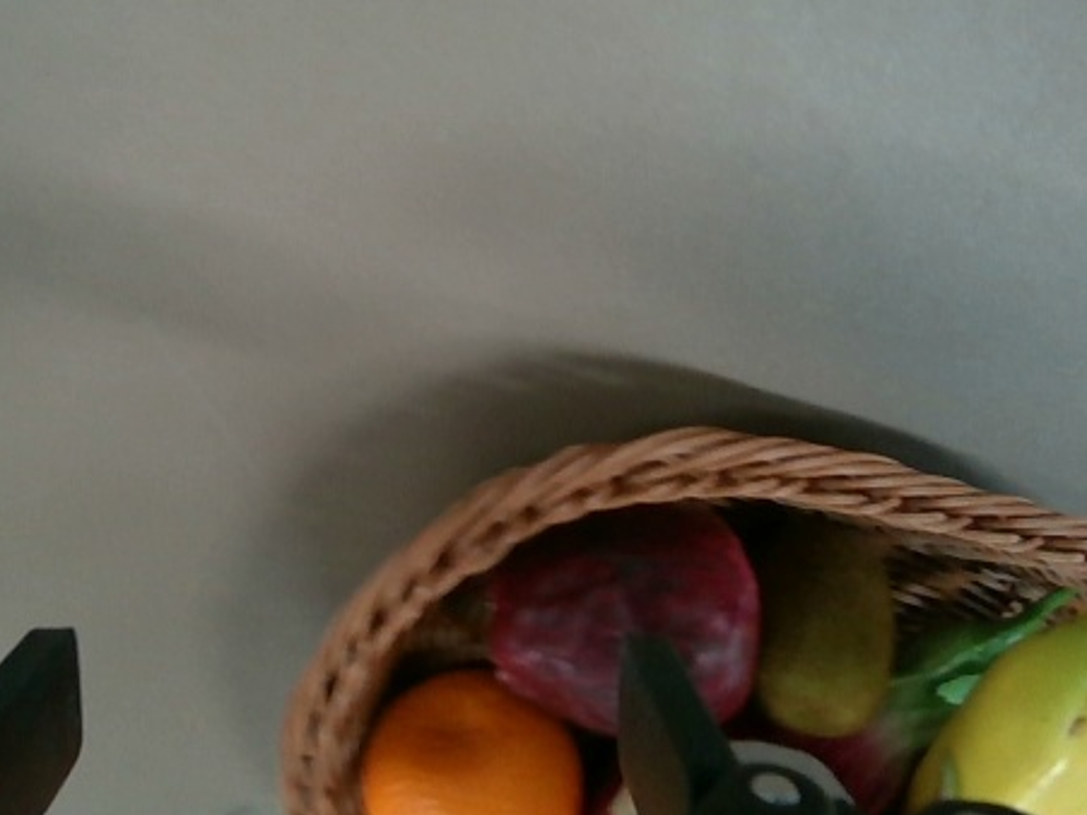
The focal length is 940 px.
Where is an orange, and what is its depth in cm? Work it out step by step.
Position in the image: (473, 770)
Opposite edges: (362, 786), (579, 786)
Size in the image = 579 − 362 = 217 px
Physical size ≈ 7.0 cm
Depth = focal length × physical size ÷ size in the image = 940 × 7.0 ÷ 217 = 30.3 cm
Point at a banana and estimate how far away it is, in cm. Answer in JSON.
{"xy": [1066, 710], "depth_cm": 25.4}
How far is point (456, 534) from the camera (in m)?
0.262
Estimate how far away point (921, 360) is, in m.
0.320
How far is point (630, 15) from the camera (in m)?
0.278
